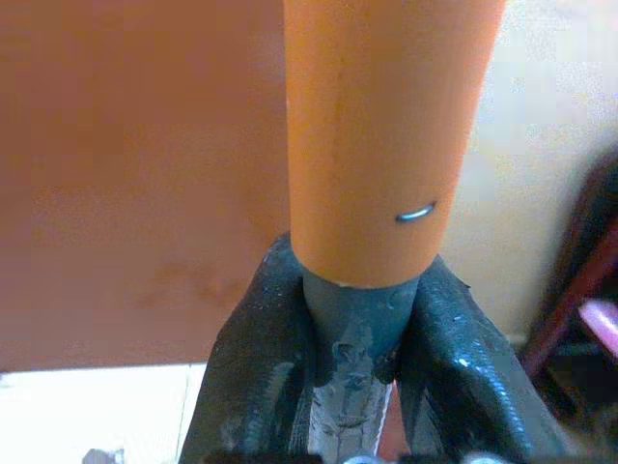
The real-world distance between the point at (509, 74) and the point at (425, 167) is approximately 72 cm.
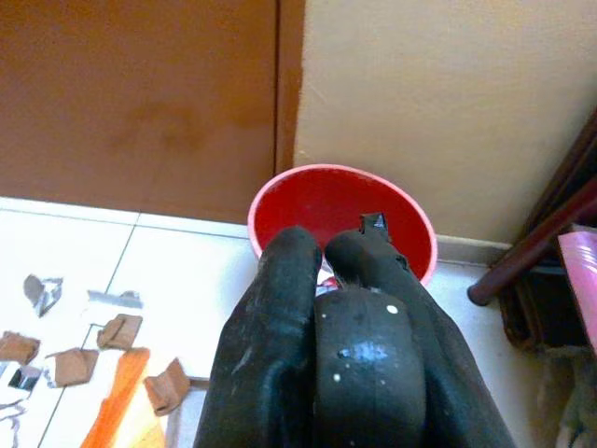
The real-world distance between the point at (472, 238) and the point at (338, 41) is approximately 54 cm.
